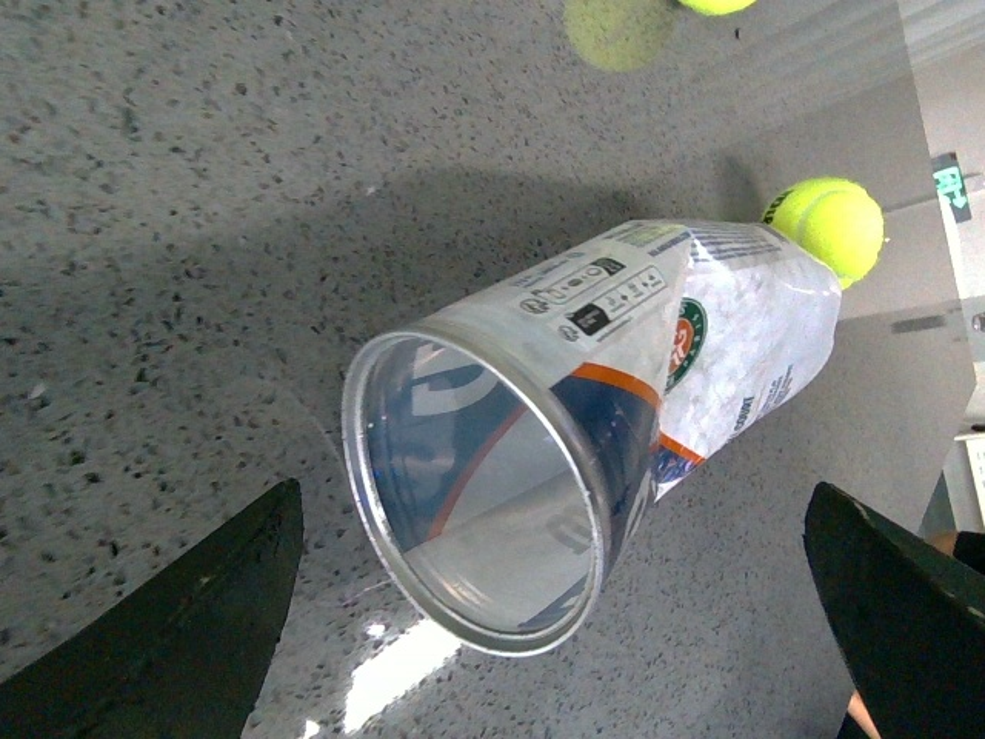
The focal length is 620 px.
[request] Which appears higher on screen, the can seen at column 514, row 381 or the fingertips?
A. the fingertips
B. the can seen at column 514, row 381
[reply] B. the can seen at column 514, row 381
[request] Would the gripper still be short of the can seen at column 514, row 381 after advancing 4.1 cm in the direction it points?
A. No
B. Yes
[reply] A. No
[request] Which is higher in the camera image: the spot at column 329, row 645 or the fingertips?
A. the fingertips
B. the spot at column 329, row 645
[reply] A. the fingertips
